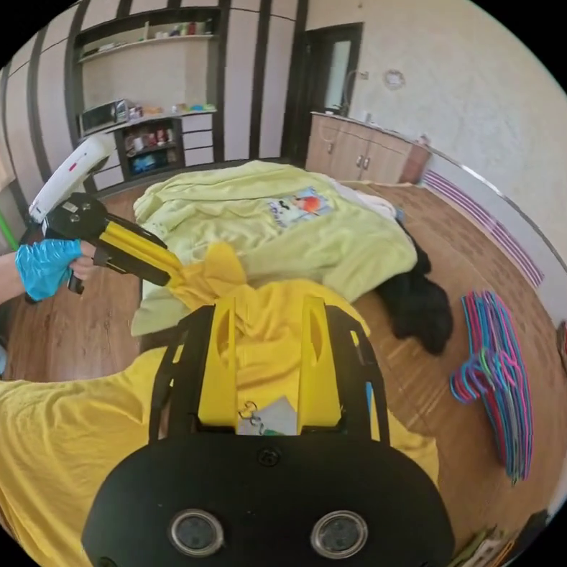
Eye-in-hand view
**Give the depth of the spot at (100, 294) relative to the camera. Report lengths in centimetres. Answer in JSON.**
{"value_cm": 96}

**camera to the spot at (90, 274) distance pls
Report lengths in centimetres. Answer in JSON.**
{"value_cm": 106}

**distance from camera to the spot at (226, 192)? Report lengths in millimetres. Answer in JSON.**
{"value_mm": 546}

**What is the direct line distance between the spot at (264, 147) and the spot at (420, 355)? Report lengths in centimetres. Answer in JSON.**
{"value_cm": 327}

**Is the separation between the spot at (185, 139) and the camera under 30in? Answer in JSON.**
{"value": false}

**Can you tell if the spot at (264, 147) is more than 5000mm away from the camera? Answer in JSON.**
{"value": false}

